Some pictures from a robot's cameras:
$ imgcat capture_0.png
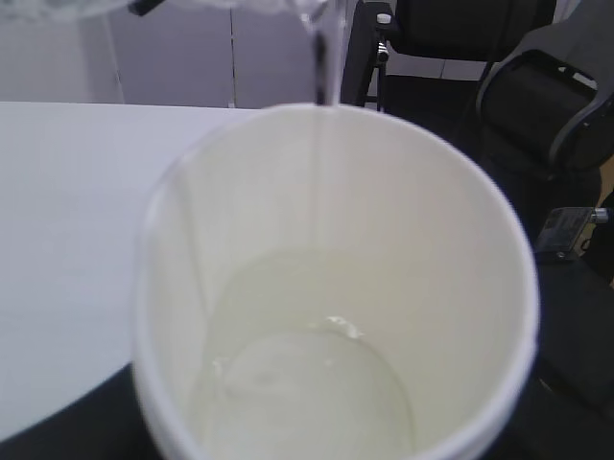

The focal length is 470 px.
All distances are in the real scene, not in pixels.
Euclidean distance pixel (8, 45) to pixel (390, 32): 87 cm
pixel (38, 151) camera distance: 55 cm
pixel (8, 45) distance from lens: 101 cm
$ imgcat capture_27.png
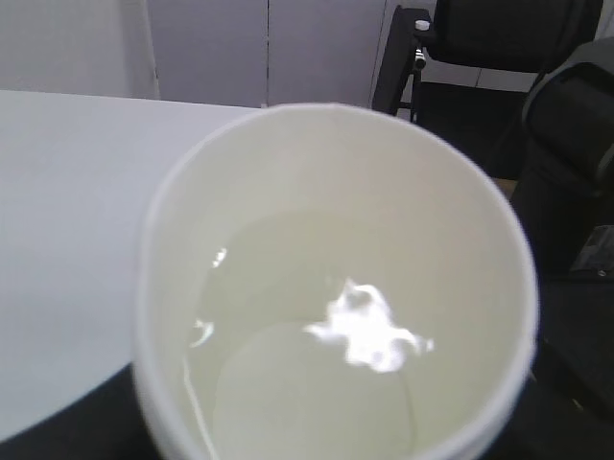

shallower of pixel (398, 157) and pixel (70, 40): pixel (398, 157)
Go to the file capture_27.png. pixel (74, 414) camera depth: 7 cm
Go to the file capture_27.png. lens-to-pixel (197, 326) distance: 10 cm
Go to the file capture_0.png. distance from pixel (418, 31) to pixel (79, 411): 156 cm
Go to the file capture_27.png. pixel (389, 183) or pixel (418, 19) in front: pixel (389, 183)
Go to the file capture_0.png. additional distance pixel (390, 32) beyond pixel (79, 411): 113 cm
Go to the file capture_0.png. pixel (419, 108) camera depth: 145 cm
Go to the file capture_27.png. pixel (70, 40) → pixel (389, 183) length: 124 cm
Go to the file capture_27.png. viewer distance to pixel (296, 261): 13 cm
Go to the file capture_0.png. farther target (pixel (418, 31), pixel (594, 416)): pixel (418, 31)
